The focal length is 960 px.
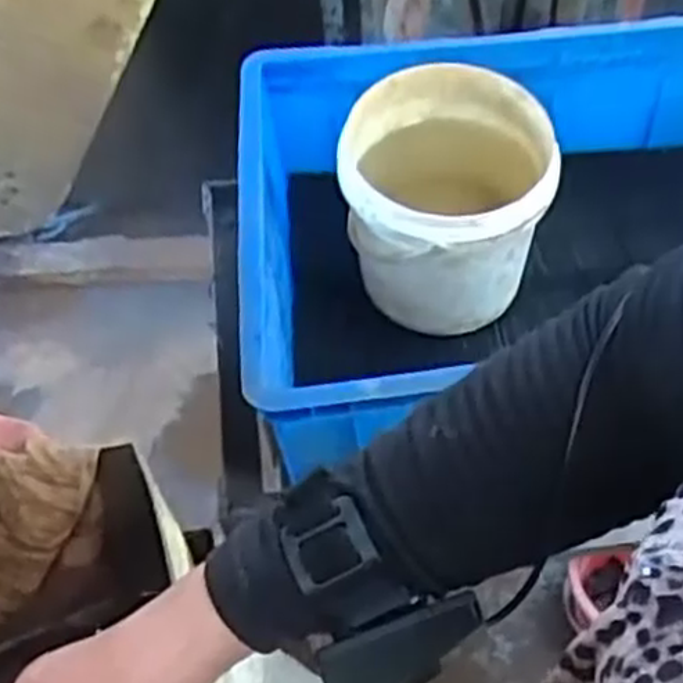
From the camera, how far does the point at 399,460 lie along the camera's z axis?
37.7cm

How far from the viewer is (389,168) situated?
0.81 m

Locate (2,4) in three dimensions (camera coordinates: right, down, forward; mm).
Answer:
(-392, -386, 1204)

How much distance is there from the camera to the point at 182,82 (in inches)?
52.93

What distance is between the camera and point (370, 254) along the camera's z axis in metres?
0.75

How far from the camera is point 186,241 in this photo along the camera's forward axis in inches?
64.45

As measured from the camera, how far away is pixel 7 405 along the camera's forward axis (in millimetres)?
1635

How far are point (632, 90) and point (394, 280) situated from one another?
302 mm

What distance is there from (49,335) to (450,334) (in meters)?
1.02

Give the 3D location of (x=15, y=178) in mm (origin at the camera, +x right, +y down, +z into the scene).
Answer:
(-465, -229, 1454)

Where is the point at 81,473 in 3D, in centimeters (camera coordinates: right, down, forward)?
(-13.2, 6.8, 49.5)

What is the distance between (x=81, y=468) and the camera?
0.49 m

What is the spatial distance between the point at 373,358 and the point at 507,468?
0.47 m

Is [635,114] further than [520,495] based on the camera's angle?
Yes

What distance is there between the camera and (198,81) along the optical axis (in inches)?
52.97

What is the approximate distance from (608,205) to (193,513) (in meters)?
0.85

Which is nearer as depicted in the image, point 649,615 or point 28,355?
point 649,615

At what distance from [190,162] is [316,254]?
648mm

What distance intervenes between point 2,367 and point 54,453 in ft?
3.99

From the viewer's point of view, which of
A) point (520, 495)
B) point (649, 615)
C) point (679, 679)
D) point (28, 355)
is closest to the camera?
point (679, 679)

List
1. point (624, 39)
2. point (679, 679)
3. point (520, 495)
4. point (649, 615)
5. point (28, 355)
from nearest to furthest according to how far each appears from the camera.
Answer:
point (679, 679), point (649, 615), point (520, 495), point (624, 39), point (28, 355)

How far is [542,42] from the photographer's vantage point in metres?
0.81
